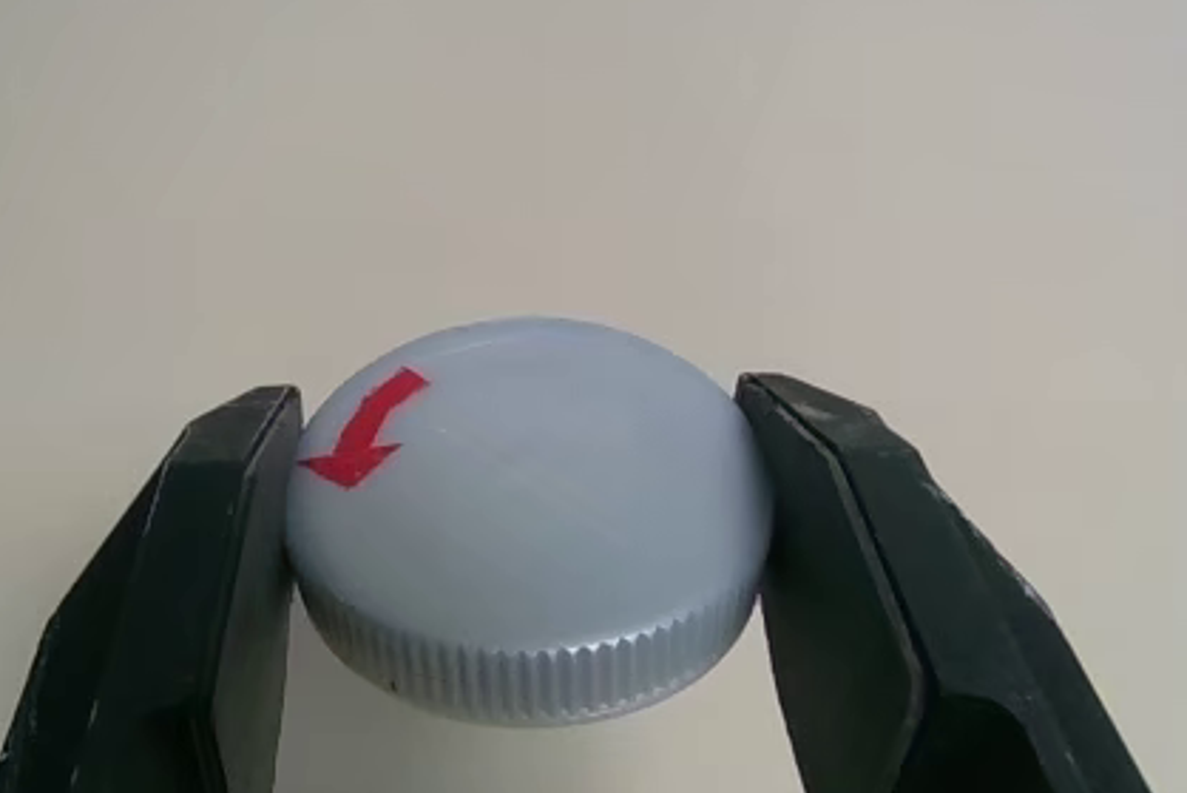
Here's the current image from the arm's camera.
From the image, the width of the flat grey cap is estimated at 4.8 cm.
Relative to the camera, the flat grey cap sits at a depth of 10.9 cm.
